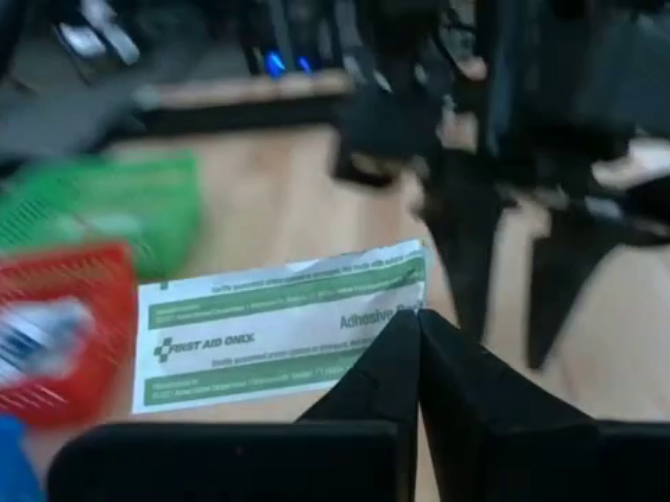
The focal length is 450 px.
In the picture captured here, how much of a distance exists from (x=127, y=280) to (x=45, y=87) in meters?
4.177

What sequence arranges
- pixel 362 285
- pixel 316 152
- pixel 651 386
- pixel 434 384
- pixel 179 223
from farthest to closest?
pixel 316 152 > pixel 179 223 > pixel 651 386 > pixel 362 285 > pixel 434 384

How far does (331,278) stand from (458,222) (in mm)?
84

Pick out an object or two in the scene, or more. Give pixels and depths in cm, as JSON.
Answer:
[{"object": "red basket", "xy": [24, 328], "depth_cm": 31.8}]

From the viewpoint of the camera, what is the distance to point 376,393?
0.213ft

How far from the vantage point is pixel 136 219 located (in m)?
0.434

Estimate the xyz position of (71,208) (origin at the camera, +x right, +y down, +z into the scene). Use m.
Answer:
(-0.246, -0.040, 0.447)

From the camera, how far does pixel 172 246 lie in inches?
14.43

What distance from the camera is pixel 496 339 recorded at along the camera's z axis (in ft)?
0.887

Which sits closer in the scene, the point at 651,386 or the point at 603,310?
the point at 651,386

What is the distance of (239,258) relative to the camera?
375 millimetres

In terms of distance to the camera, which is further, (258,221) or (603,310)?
(258,221)

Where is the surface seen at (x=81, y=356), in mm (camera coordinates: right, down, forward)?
(-135, 57, 254)

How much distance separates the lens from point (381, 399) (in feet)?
0.209

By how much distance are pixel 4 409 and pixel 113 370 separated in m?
0.055

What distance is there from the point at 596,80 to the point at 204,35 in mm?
4549

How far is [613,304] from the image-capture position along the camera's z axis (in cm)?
27.4

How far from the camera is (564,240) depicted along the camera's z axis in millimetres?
201
